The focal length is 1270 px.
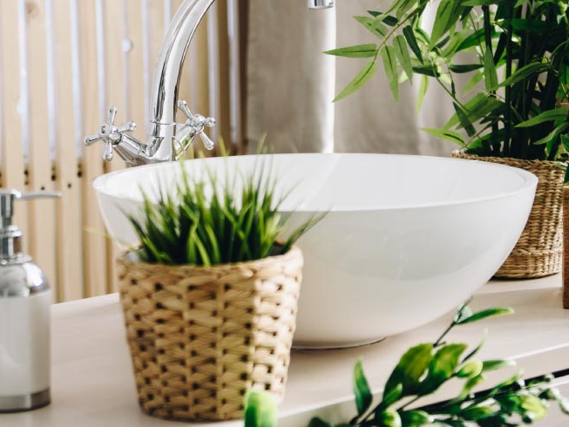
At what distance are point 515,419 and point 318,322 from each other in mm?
195

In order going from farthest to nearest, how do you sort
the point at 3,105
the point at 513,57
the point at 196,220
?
the point at 3,105
the point at 513,57
the point at 196,220

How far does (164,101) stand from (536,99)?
478 millimetres

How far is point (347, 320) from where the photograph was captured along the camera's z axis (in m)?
1.12

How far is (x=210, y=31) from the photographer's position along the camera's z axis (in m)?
2.59

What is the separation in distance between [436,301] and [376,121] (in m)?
1.24

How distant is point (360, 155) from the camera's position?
1.45m

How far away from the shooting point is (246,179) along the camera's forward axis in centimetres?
123

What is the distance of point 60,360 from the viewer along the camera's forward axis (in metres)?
1.15

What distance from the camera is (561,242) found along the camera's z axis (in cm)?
151

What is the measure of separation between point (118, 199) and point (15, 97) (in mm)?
1222

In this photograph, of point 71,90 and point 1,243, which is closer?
point 1,243

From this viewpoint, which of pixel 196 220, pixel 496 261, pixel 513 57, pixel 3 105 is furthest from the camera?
pixel 3 105

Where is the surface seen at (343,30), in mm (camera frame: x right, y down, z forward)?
(113, -348, 2393)

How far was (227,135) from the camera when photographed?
105 inches

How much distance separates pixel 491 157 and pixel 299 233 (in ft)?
1.83

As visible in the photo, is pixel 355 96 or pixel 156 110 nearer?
pixel 156 110

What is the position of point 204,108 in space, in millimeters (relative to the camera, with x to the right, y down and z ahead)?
(-165, -216, 2600)

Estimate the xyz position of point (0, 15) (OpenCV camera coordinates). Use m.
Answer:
(-0.51, -0.35, 2.23)

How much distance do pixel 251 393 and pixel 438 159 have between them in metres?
0.58

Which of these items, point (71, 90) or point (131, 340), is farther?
point (71, 90)

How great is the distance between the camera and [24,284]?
0.97 meters

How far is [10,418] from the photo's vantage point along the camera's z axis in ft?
3.22
